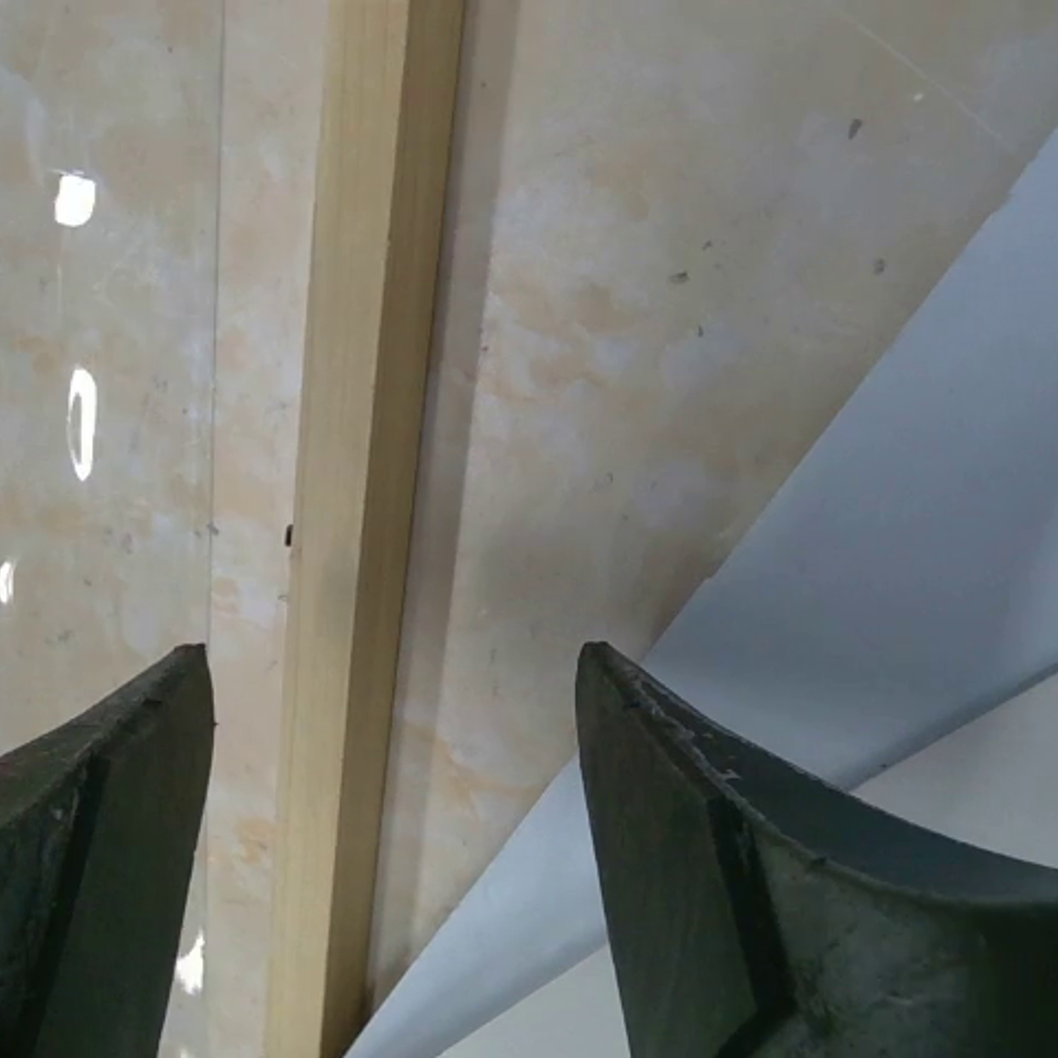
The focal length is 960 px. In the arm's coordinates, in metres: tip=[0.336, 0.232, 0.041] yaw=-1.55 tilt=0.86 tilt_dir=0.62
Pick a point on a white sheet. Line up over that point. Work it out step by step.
White sheet: pixel (1030, 333)
Where the gripper would land: (477, 626)
Error right in the picture ≈ 0.079 m
Error up in the picture ≈ 0.052 m
Picture right, in the arm's axes = (cos(yaw), sin(yaw)) = (cos(-1.55), sin(-1.55)) = (0.021, -1.000)
Picture up, in the arm's axes = (-sin(yaw), cos(yaw)) = (1.000, 0.021)
Move = error right * picture right + error up * picture up = 0.079 * (0.021, -1.000) + 0.052 * (1.000, 0.021) = (0.054, -0.078) m
New position = tip + move = (0.336, 0.232) + (0.054, -0.078) = (0.390, 0.154) m
Distance to move = sqrt(0.054^2 + (-0.078)^2) = 0.095 m
Lined up already (within 0.02 m)? 0.095 >= 0.02, so no
